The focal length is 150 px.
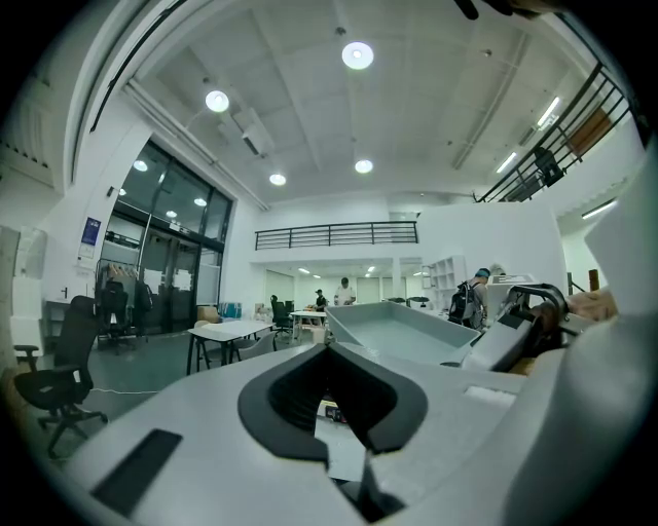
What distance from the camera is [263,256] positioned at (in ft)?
18.820

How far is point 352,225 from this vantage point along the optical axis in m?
5.398

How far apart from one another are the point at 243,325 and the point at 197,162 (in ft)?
15.560

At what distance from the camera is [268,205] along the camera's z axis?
6.314 meters

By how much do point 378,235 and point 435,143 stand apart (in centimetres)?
385.6

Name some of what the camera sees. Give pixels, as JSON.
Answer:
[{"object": "pan", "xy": [396, 335]}]

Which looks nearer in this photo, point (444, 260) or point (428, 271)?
point (444, 260)

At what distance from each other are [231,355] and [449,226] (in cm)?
446.9

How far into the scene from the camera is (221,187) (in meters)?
4.374

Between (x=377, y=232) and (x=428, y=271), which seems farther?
(x=377, y=232)

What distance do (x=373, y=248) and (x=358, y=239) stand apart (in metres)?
0.627

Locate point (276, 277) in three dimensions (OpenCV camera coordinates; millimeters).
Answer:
(-2643, 669, 7712)

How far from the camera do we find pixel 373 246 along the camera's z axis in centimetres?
498.6

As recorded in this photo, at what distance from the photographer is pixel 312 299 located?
905.8 centimetres

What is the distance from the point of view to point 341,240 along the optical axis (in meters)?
5.378

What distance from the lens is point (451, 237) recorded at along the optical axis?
2.880 m

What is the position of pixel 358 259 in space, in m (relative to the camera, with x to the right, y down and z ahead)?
(1.006, -0.180, 5.070)

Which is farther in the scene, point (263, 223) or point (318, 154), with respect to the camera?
point (263, 223)
